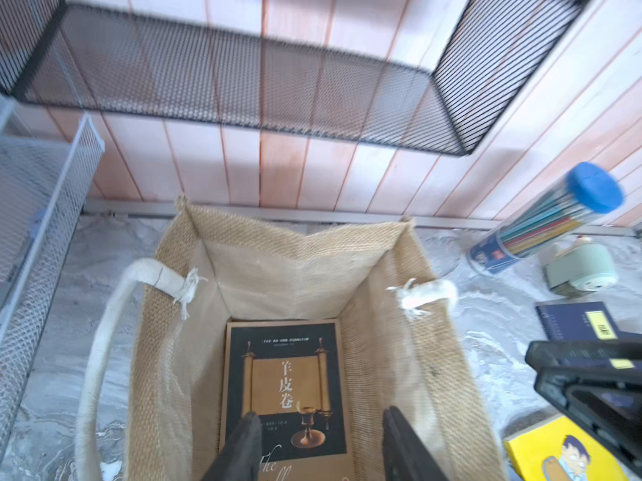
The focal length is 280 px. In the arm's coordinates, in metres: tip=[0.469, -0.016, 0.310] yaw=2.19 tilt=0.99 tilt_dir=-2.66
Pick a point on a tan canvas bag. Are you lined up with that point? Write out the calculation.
Tan canvas bag: pixel (274, 273)
Spot straight below the gripper: (278, 427)
Offset right in the picture ≈ -0.019 m
Offset up in the picture ≈ 0.114 m
Picture right, in the arm's axes = (cos(yaw), sin(yaw)) = (cos(2.19), sin(2.19)) = (-0.580, 0.814)
Picture up, in the arm's axes = (-sin(yaw), cos(yaw)) = (-0.814, -0.580)
Move = offset right × picture right + offset up × picture up = -0.019 × (-0.580, 0.814) + 0.114 × (-0.814, -0.580) = (-0.082, -0.082) m
Goal = tip + move = (0.469, -0.016) + (-0.082, -0.082) = (0.387, -0.098) m
Length of the move = √((-0.082)² + (-0.082)²) = 0.116 m
Lined up (within 0.02 m)? 0.116 ≥ 0.02, so no
